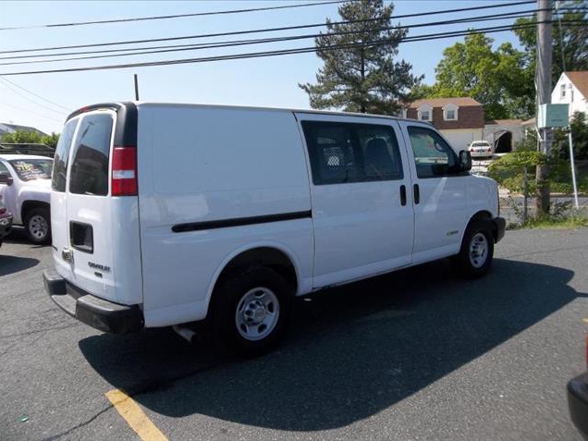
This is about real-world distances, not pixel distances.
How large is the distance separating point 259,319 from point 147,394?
3.41ft

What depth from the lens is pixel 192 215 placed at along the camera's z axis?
11.9 ft

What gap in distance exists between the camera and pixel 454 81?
210 feet

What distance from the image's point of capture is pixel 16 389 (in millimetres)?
3830

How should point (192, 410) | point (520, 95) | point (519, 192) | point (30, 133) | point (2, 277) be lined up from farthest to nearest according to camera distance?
1. point (520, 95)
2. point (30, 133)
3. point (519, 192)
4. point (2, 277)
5. point (192, 410)

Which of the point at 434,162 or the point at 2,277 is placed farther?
the point at 2,277

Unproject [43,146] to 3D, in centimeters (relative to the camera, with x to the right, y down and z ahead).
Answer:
(-1408, -416, 2756)

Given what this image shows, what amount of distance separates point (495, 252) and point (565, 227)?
3.33 m

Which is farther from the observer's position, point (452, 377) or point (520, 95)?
point (520, 95)

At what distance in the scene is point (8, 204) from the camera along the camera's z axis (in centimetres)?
997

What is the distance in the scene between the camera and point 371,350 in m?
4.20

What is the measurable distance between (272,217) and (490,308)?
2656 millimetres

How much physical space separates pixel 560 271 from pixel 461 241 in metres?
1.67

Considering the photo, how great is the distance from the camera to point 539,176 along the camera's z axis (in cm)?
1094

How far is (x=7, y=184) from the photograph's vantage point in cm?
966

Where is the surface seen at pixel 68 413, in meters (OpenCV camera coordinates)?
(-1.57, 1.35, 3.42)

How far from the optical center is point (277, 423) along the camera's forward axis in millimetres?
3162

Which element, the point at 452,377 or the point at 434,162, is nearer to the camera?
the point at 452,377

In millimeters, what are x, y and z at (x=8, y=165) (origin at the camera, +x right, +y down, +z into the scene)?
(-5908, -1130, 10141)

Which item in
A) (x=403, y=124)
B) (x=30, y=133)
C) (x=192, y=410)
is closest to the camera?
(x=192, y=410)

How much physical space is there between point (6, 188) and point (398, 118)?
333 inches

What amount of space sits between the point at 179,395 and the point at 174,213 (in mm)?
1339

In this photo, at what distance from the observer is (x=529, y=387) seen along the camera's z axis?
3473 millimetres
